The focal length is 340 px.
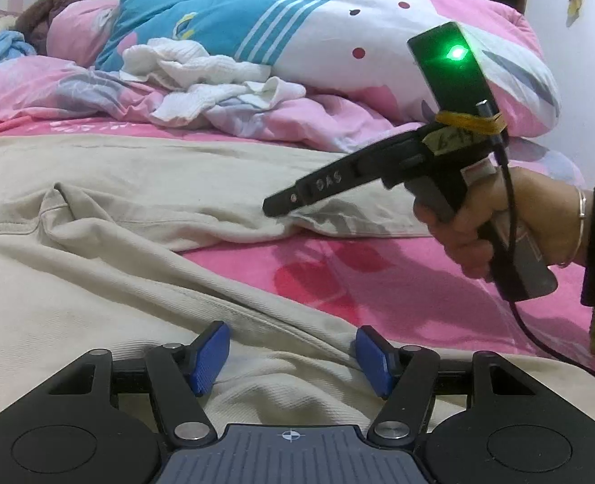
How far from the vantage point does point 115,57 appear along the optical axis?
23.38 inches

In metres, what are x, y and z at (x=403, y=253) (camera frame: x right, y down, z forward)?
(0.088, 0.009, 0.270)

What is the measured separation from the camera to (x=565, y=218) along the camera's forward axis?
163 mm

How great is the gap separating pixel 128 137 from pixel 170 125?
110 millimetres

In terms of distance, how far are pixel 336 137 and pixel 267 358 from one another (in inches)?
15.06

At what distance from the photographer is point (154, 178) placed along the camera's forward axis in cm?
27.6

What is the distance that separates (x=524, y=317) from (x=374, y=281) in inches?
5.29

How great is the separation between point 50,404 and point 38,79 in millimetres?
748

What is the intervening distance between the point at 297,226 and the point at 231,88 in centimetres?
35.6

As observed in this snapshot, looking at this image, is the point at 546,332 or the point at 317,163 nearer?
the point at 546,332

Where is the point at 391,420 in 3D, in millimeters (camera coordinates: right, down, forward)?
(21, 39, 66)

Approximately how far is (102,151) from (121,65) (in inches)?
16.91

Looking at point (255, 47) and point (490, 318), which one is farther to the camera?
point (255, 47)

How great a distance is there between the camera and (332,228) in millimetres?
261

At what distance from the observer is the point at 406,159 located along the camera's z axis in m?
0.170

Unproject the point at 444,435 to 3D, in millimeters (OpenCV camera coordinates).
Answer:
(31, 40, 57)

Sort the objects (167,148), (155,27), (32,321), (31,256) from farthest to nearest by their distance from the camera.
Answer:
(155,27) > (167,148) > (31,256) > (32,321)

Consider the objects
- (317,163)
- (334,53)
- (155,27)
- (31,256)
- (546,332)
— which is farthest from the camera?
(155,27)

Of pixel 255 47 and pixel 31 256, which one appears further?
pixel 255 47

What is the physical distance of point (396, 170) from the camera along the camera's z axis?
0.174 metres

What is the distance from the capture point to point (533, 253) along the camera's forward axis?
17.4cm

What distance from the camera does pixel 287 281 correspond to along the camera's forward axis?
207mm

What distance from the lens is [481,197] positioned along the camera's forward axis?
170mm
